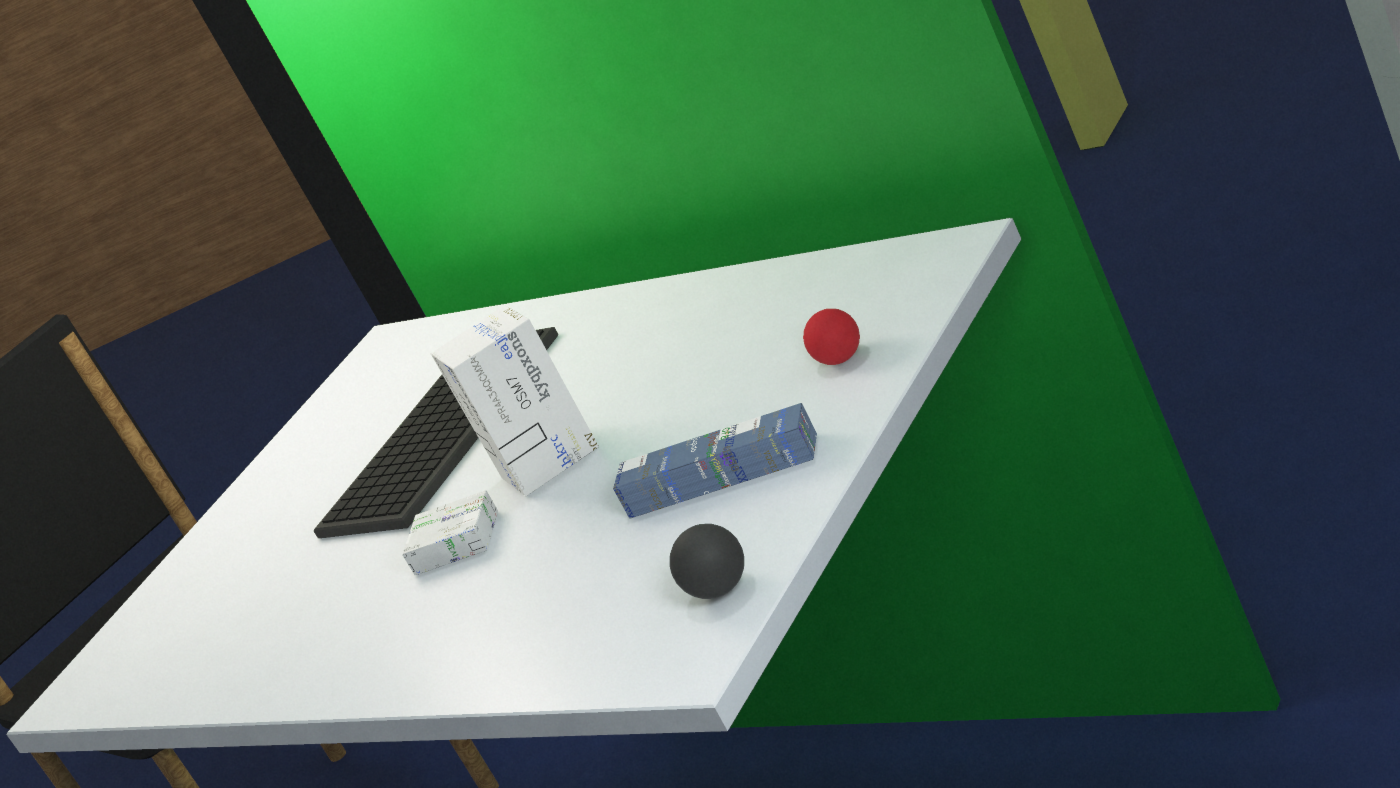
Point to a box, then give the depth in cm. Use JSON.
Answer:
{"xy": [716, 460], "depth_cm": 224.8}

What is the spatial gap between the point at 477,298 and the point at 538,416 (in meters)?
0.667

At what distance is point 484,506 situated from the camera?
2.399 meters

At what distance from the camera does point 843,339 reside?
234.3cm

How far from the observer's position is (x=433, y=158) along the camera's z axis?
2.936 meters

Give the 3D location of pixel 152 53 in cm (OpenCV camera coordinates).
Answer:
(-130.7, -81.3, 564.7)

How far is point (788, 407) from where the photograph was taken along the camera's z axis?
2260mm

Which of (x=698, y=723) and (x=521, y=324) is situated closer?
(x=698, y=723)

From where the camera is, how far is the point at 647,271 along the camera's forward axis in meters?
2.896

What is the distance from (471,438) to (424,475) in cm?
7.8

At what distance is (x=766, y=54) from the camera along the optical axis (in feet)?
8.600

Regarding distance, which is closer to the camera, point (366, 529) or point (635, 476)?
point (635, 476)

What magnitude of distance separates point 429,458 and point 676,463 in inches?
16.09

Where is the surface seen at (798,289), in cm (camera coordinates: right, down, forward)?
(10.7, -11.3, 256.3)

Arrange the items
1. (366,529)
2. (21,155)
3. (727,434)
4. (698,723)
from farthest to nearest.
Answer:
(21,155) > (366,529) > (727,434) > (698,723)

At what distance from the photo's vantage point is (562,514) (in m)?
2.363

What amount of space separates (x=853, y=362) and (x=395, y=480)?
0.534 meters

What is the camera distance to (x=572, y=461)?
8.015 ft
